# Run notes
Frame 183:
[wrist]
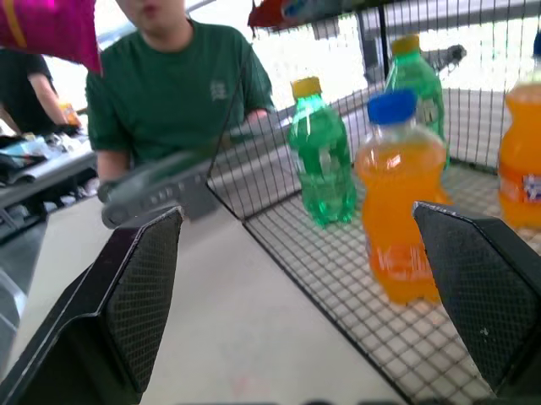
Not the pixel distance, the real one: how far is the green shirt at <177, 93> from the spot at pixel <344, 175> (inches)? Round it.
I'd say 24 inches.
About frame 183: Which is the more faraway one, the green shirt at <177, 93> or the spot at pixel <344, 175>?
The green shirt at <177, 93> is more distant.
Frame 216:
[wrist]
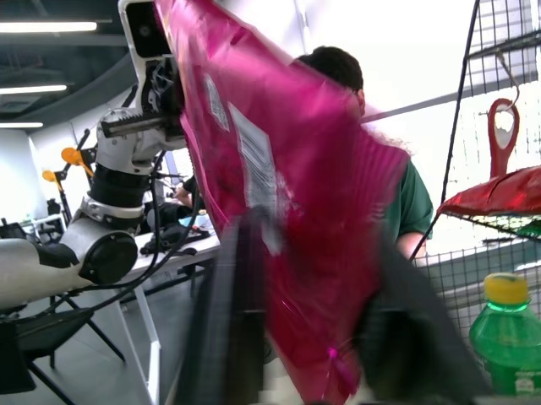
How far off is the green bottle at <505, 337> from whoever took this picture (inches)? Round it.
Depth: 10 inches.
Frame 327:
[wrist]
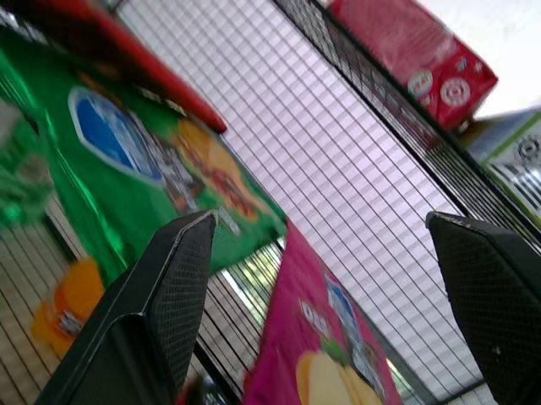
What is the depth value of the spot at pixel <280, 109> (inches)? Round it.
The spot at pixel <280, 109> sits about 33 inches away.
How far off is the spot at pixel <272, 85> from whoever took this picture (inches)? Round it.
Close to 33 inches.
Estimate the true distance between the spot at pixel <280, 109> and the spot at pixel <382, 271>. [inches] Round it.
That's roughly 18 inches.
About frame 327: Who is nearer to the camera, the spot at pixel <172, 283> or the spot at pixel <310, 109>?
It looks like the spot at pixel <172, 283> is nearer.
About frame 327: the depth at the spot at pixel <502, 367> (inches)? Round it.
Maybe 3 inches.
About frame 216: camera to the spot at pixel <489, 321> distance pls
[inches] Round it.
11 inches from the camera.
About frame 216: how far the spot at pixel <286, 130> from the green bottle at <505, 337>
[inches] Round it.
Just about 11 inches.
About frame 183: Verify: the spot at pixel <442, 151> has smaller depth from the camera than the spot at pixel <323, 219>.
yes
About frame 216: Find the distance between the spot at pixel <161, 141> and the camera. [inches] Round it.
It's roughly 12 inches from the lens.
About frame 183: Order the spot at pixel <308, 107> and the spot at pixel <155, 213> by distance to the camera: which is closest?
The spot at pixel <155, 213> is the nearer one.
